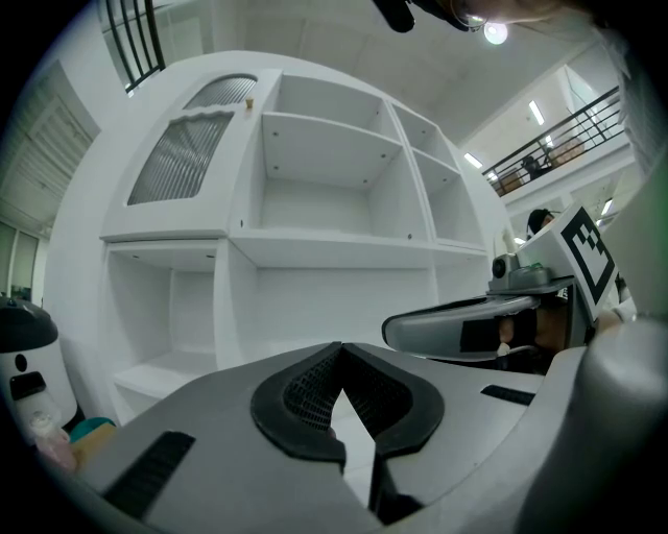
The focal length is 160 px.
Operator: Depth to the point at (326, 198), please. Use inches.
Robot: 20.9 in
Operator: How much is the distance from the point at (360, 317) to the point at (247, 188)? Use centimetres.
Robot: 45.9 cm
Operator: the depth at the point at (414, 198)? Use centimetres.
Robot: 35.6 cm
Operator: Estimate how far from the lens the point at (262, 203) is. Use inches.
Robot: 17.8 in
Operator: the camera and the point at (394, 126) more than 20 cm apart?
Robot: yes
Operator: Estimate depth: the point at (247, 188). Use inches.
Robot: 11.0 in
